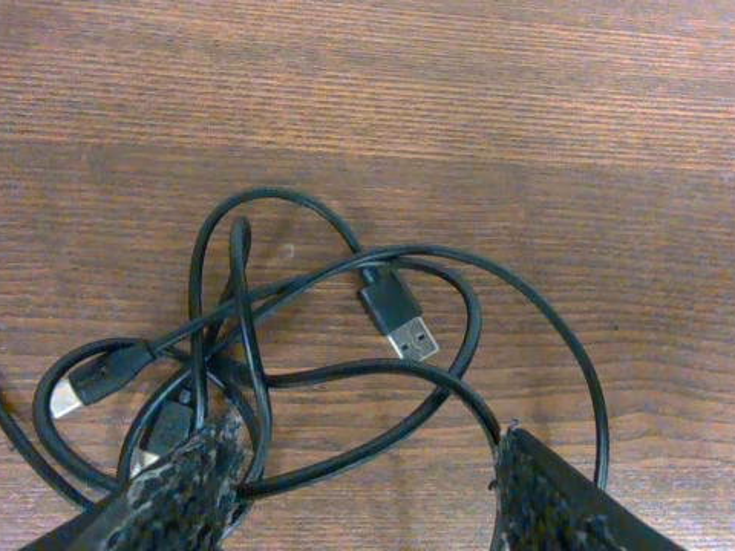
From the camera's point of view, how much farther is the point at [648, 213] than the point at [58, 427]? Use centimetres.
~3.5 centimetres

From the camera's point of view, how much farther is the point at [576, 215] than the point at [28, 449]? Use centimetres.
~3.6 centimetres

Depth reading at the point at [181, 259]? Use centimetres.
~16.6 centimetres

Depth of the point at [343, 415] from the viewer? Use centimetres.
~16.0 centimetres

